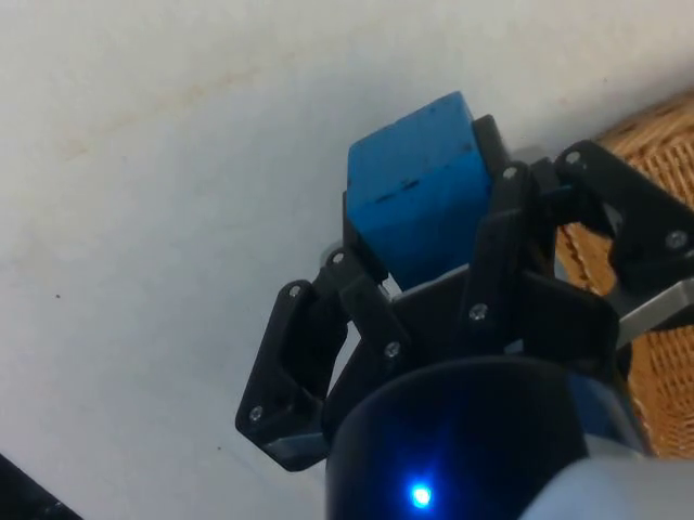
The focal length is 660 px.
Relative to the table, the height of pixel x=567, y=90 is 0.000 m.
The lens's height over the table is 0.353 m.
